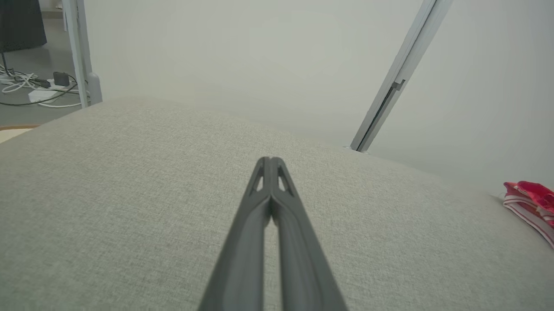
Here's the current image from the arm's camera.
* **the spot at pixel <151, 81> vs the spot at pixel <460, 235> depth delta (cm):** 49
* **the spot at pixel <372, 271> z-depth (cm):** 21
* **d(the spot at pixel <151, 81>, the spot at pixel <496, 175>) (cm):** 133
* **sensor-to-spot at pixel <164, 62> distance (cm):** 74
